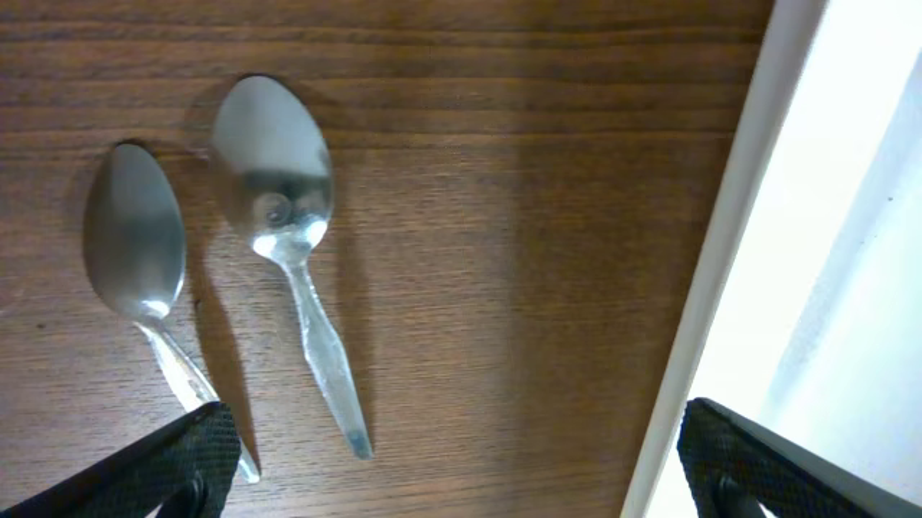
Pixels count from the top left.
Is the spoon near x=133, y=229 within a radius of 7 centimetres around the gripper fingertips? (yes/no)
No.
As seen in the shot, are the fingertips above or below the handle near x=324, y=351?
Below.
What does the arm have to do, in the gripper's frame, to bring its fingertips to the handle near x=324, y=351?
4.4 centimetres left, 2.1 centimetres down and 5.2 centimetres forward.
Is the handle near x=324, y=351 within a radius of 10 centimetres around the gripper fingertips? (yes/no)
Yes.
